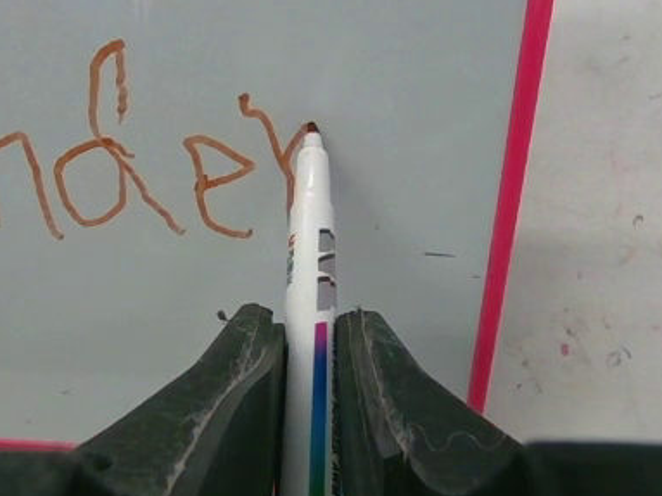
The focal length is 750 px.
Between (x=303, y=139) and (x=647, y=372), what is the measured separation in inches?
7.49

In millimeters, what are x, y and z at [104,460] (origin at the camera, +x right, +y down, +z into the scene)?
(-21, 20, 71)

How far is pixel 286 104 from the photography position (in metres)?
0.20

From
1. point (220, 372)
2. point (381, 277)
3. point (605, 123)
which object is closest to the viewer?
point (220, 372)

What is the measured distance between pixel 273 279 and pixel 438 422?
14.9 centimetres

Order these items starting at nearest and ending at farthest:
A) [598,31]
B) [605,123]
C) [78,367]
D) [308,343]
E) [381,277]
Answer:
1. [308,343]
2. [381,277]
3. [78,367]
4. [605,123]
5. [598,31]

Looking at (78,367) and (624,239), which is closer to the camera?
(78,367)

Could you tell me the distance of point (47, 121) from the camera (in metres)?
0.20

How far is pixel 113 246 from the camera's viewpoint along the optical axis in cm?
22.8

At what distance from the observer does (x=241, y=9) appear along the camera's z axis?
18.3cm

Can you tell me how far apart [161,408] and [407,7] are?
0.12 m

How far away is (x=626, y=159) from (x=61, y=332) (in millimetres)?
262

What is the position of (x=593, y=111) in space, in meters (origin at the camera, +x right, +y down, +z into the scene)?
(0.129, -0.067, 0.368)

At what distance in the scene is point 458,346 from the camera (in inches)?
9.48

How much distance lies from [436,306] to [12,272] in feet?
0.44

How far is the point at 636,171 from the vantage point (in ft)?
1.15

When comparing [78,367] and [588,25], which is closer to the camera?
[78,367]

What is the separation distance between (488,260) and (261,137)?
0.246 feet

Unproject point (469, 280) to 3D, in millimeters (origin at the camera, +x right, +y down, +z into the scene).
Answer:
(41, 10, 226)

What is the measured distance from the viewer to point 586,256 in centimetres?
33.2

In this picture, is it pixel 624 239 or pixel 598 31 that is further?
pixel 598 31

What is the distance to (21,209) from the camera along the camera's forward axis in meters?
0.22

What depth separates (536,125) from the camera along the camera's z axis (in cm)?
36.5
